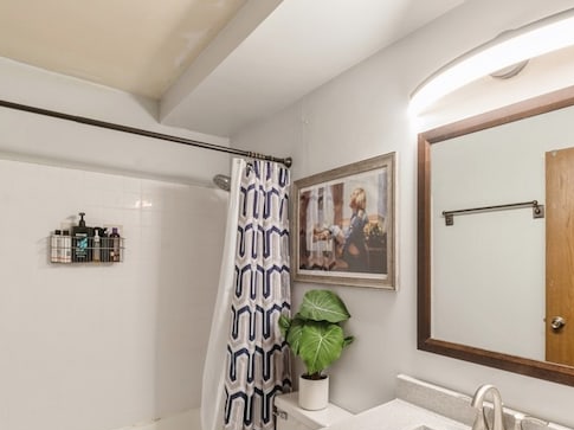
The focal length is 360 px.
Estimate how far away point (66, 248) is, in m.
1.94
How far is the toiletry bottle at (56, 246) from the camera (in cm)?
192.2
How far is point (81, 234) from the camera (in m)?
1.98
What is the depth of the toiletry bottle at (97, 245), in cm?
202.5
